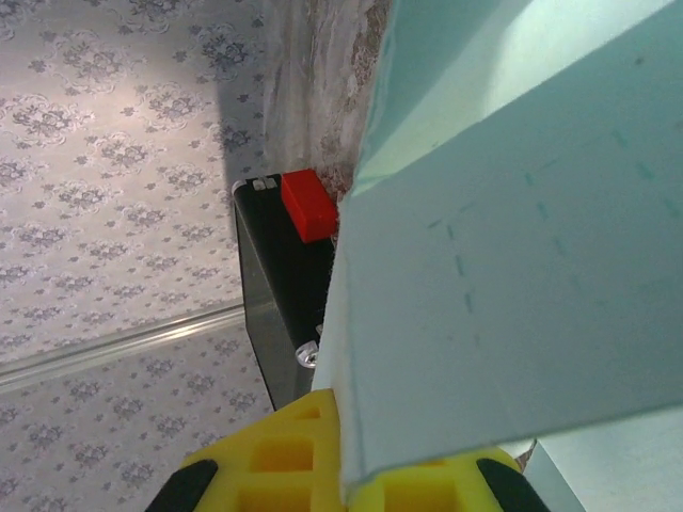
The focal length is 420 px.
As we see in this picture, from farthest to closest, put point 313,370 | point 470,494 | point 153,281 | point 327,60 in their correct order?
point 153,281 → point 313,370 → point 327,60 → point 470,494

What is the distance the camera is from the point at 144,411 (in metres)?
0.75

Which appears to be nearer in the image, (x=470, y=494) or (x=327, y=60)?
(x=470, y=494)

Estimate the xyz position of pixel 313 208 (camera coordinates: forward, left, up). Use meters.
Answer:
(0.346, 0.025, 0.040)

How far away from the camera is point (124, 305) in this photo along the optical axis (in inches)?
29.01

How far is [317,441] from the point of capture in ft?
0.23

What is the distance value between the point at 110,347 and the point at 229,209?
0.39m

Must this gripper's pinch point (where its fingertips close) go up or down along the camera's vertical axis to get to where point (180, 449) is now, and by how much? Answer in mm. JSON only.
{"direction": "down", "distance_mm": 302}

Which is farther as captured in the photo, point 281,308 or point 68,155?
point 68,155

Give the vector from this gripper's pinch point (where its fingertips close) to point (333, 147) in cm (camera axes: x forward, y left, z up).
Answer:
(23.1, 0.8, 12.0)

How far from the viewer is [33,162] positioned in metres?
0.47

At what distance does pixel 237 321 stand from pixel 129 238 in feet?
1.06

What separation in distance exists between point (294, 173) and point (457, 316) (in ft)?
1.07

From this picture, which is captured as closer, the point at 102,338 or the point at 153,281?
the point at 153,281

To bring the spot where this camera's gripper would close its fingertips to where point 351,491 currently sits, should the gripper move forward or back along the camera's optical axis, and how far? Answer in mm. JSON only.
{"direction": "back", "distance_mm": 36}

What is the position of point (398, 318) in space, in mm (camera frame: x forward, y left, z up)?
(69, -9, -10)

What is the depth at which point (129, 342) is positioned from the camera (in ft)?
2.63

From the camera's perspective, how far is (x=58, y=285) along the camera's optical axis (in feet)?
2.07

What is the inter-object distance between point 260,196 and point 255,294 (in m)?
0.11

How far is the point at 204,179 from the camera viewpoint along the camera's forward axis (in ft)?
1.91

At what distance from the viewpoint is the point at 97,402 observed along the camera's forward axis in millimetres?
748

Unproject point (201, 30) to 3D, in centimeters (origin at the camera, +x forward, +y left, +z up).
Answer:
(42.4, 14.6, 23.2)

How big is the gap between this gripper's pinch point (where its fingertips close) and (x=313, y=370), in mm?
231

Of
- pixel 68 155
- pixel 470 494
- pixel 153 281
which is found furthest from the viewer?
pixel 153 281

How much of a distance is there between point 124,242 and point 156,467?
0.39 m

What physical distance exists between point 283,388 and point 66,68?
38.4 cm

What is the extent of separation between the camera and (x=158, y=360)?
31.81 inches
